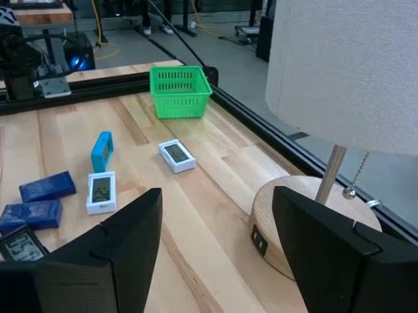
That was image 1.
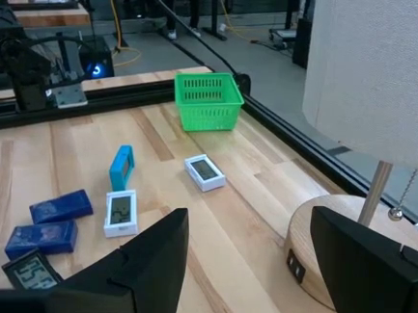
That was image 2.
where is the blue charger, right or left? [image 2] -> Left
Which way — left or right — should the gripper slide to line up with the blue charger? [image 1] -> Left
